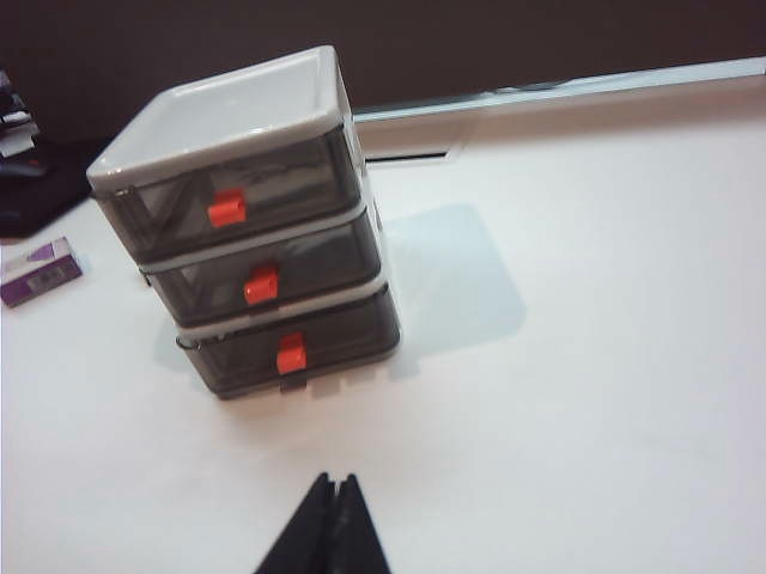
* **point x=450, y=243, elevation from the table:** 0.0 inches
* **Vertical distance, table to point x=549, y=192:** 0.0 inches
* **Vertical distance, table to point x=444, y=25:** 4.0 inches
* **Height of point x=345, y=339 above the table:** 0.8 inches
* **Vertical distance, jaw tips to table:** 5.8 inches
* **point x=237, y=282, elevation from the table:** 3.1 inches
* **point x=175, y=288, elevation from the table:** 3.4 inches
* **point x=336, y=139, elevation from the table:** 5.6 inches
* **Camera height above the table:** 9.0 inches
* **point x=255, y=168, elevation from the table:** 5.5 inches
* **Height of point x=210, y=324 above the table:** 2.3 inches
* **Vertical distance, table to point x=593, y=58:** 1.7 inches
